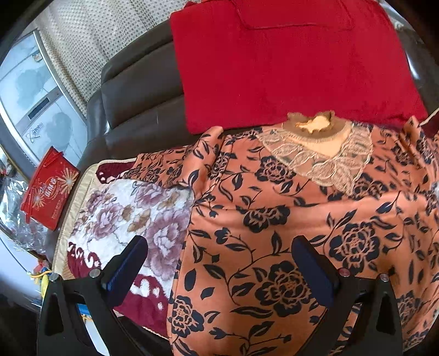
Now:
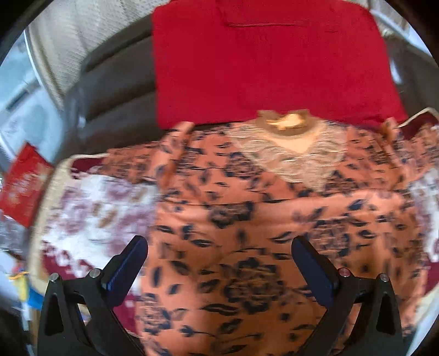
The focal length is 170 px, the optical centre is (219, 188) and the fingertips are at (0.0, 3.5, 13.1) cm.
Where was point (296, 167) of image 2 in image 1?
[326, 171]
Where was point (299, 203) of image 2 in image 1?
[330, 207]
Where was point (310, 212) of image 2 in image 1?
[340, 216]
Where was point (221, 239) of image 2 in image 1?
[255, 243]
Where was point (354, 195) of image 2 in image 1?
[382, 197]
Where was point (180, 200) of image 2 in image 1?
[214, 205]
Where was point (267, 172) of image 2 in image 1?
[298, 176]
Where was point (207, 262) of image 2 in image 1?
[241, 266]
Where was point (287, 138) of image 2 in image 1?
[316, 141]
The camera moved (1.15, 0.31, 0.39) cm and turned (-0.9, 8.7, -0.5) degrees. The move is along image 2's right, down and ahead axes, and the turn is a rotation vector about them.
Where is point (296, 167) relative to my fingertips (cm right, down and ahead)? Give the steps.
In image 1: (326, 171)
Lens distortion: too large to triangulate
Depth by eye ≈ 26.0 cm
Right of the camera ≈ 12.9 cm
Down from the camera ≈ -3.5 cm
Offset = (right, down, depth) − fingertips = (12.9, -3.5, 26.0) − (0.0, 3.5, 13.1) = (12.9, -7.0, 12.9) cm
Is that point where the fingertips would close? no
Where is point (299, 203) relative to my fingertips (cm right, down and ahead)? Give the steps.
In image 1: (330, 207)
Lens distortion: too large to triangulate
Depth by eye ≈ 21.2 cm
Right of the camera ≈ 10.9 cm
Down from the camera ≈ 2.0 cm
Offset = (right, down, depth) − fingertips = (10.9, 2.0, 21.2) − (0.0, 3.5, 13.1) = (10.9, -1.5, 8.1) cm
Is that point where the fingertips would close? no
